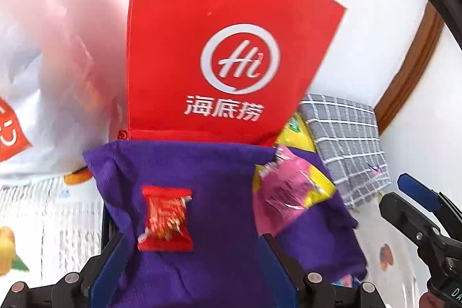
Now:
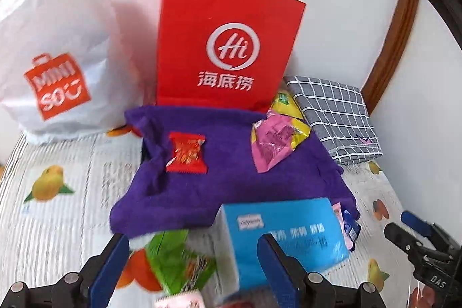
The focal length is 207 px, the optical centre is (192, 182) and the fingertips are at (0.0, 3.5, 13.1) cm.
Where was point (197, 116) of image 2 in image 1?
[182, 157]
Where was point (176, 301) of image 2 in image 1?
out of view
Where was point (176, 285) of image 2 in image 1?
out of view
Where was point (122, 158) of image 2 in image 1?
[81, 221]
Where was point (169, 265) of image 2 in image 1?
out of view
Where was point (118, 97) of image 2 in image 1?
[70, 136]
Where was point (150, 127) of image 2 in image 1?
[116, 179]
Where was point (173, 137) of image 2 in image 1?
[148, 193]
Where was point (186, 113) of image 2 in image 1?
[167, 153]
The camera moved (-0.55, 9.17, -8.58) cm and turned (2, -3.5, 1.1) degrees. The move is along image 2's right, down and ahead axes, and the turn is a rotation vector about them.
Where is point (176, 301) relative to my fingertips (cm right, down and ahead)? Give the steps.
Match in image 1: out of view, so can't triangulate
Depth ≈ 17.4 cm
Right of the camera ≈ -1.6 cm
Down from the camera ≈ 11.4 cm
Offset = (right, down, depth) − fingertips = (-1.6, 11.4, 17.4) − (0.0, 3.5, 13.1) = (-1.6, 7.9, 4.3) cm
Is that point where the fingertips would close? no
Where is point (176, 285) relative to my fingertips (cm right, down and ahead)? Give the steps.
Match in image 1: out of view, so can't triangulate
Depth ≈ 18.0 cm
Right of the camera ≈ -1.6 cm
Down from the camera ≈ 9.9 cm
Offset = (right, down, depth) − fingertips = (-1.6, 9.9, 18.0) − (0.0, 3.5, 13.1) = (-1.6, 6.4, 4.9) cm
Is that point where the fingertips would close? no
